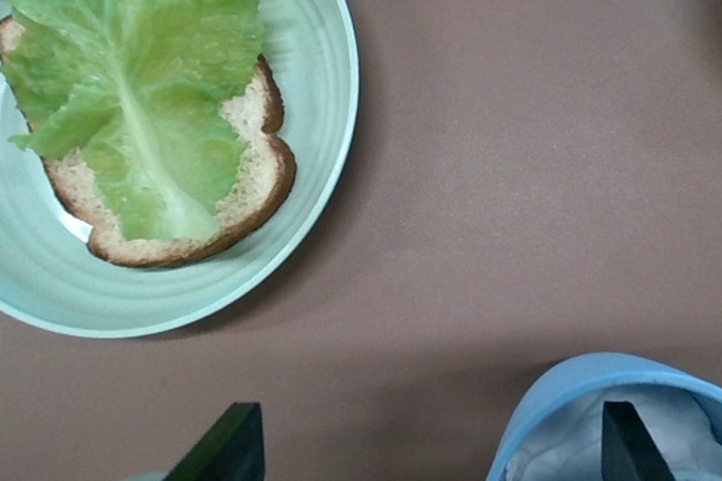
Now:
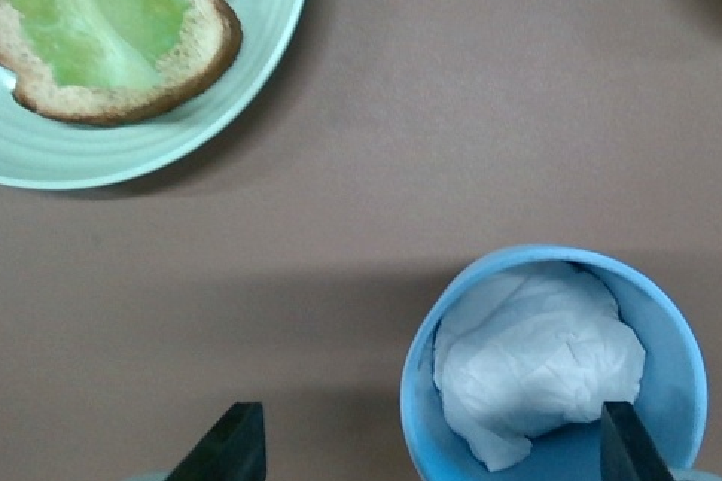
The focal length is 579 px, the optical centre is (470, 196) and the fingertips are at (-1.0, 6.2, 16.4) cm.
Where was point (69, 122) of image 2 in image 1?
[137, 267]
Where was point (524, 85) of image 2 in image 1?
[581, 190]
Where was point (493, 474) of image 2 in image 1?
out of view
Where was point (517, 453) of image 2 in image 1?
out of view
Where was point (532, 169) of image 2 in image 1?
[597, 276]
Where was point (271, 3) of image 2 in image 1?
[323, 134]
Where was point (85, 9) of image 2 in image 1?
[149, 165]
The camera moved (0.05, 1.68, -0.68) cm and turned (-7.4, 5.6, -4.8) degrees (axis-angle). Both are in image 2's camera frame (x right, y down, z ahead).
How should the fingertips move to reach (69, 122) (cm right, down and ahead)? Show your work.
In image 1: (137, 267)
Lens distortion: small
Without the rotation = (137, 267) rotated by (7.4, -5.6, 4.8) degrees = (57, 162)
Parallax in y = 162 - 122 = 40 px
Pixels from centre = 162 - 196 = -34 px
Depth = (focal length * move down - pixels from centre * move ahead) / parallax = (579 * 1.68 - (-34) * (-0.68)) / 40 = (972.72 - 23.12) / 40 = 949.6 / 40 = 23.7 cm
Right of the camera ~ -16.6 cm
Down from the camera ~ -3.1 cm
Offset = (right, down, depth) - fingertips = (-16.6, -3.1, 23.7) - (-1.0, 6.2, 16.4) = (-15.6, -9.3, 7.3) cm
If I closed now, would that point be between the fingertips? no
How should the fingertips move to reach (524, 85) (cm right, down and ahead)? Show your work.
In image 1: (581, 190)
Lens distortion: small
Without the rotation = (581, 190) rotated by (7.4, -5.6, 4.8) degrees = (527, 122)
Parallax in y = 122 - 85 = 37 px
Pixels from centre = 122 - 196 = -74 px
Depth = (focal length * move down - pixels from centre * move ahead) / parallax = (579 * 1.68 - (-74) * (-0.68)) / 37 = (972.72 - 50.32) / 37 = 922.4 / 37 = 24.9 cm
Right of the camera = (x - centre x) * depth / focal length = (524 - 470) * 24.9 / 579 = 2.3 cm
Down from the camera = (y - centre y) * depth / focal length = (85 - 196) * 24.9 / 579 = -4.8 cm
Offset = (right, down, depth) - fingertips = (2.3, -4.8, 24.9) - (-1.0, 6.2, 16.4) = (3.3, -11.0, 8.5) cm
If I closed now, would that point be between the fingertips? no
